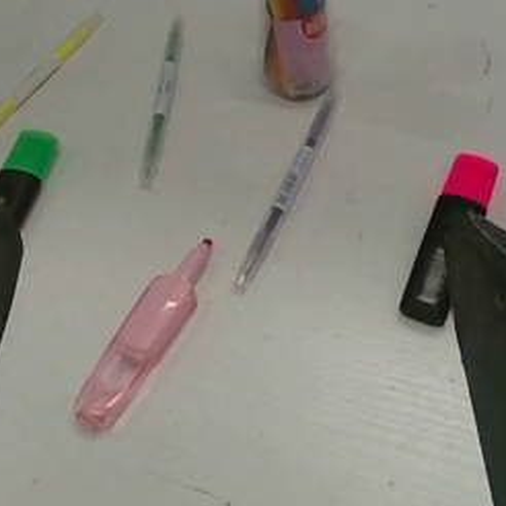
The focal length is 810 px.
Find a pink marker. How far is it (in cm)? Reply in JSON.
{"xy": [169, 303], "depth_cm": 41.3}
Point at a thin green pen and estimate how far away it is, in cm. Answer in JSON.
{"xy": [169, 68], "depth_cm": 54.5}
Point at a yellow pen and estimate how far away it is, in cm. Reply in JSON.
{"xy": [31, 83], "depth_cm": 54.6}
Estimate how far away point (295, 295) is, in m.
0.424
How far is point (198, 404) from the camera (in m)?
0.388
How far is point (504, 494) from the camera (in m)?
0.117
